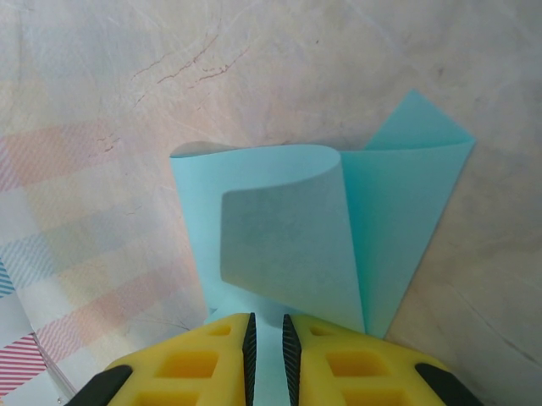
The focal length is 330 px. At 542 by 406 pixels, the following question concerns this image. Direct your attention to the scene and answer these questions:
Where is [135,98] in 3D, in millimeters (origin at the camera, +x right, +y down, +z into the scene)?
(-42, -34, 105)

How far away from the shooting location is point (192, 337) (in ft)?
0.247

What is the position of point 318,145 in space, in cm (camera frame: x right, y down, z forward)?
(1.0, -1.2, 6.6)

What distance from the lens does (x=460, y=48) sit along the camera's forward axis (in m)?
0.046

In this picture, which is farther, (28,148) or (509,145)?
(28,148)

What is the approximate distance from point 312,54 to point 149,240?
0.332 ft

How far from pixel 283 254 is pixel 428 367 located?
0.124 feet

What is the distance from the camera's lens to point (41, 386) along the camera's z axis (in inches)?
24.98

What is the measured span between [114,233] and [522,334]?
0.154 meters

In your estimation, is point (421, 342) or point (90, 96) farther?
point (90, 96)

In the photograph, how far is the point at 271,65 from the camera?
0.067 meters

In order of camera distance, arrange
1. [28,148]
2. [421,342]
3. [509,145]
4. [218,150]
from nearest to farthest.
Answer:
[509,145]
[421,342]
[218,150]
[28,148]

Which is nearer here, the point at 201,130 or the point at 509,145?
the point at 509,145

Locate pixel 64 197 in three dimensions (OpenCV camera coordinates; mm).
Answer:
(-116, -4, 190)

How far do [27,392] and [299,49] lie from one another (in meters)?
0.813

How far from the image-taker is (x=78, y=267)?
0.730 feet

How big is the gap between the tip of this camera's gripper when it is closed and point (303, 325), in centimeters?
1.6

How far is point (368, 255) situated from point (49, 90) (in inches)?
6.24

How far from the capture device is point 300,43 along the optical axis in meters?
0.062

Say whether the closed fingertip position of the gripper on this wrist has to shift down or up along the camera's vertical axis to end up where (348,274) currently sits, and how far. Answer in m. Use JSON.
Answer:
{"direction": "up", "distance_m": 0.020}

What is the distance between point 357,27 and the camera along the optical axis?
0.177 ft

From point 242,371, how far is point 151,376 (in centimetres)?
1.9

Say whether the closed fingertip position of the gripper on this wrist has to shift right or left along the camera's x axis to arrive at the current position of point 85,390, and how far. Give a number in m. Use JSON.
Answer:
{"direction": "left", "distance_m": 0.032}

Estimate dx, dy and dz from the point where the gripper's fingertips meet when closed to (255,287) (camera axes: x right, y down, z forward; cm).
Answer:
(-0.5, -1.2, 0.1)

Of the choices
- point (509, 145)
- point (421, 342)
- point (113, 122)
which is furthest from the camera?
point (113, 122)

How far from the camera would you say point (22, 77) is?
16.8 centimetres

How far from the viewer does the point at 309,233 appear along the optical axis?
2.93 inches
